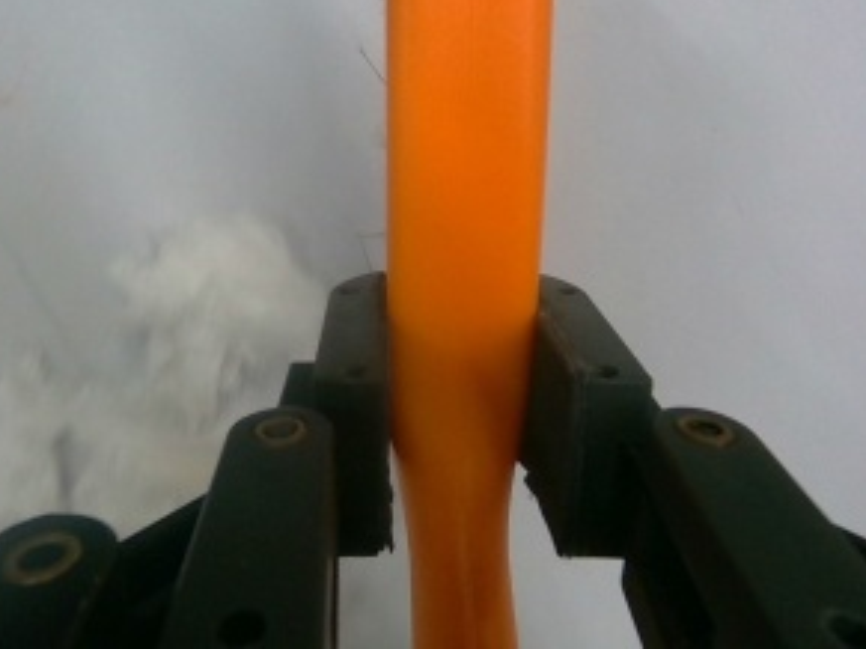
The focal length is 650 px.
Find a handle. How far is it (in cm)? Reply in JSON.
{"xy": [465, 233], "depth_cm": 8.6}
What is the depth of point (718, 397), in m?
0.20
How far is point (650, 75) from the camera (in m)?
0.22
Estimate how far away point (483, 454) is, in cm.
9.3
